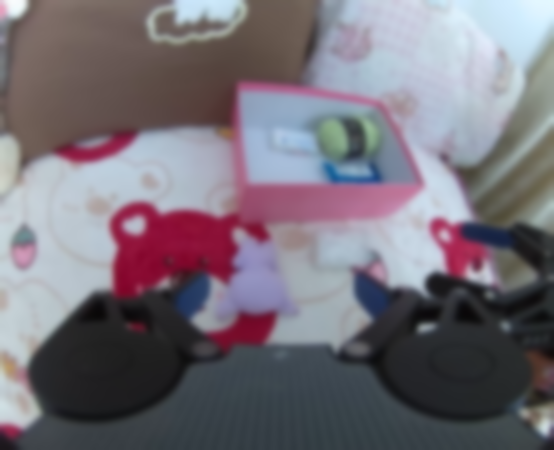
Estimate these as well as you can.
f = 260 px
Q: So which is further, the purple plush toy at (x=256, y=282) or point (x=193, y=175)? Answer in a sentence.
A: It would be point (x=193, y=175).
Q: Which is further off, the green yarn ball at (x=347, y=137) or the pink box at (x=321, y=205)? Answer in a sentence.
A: The green yarn ball is further away.
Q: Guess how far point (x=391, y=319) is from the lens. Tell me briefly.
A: 7.3 cm or so.
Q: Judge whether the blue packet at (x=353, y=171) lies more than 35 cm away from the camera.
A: yes
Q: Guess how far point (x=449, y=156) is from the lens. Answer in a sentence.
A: It's 59.1 cm away.
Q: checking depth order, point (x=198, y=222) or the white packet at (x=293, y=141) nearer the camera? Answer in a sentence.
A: Point (x=198, y=222) is nearer the lens.
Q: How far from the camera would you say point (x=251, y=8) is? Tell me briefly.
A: About 29.4 cm.
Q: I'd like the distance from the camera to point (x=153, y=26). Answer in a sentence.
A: It's roughly 27.8 cm from the lens.
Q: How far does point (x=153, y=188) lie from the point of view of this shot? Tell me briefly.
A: Depth: 37.5 cm.
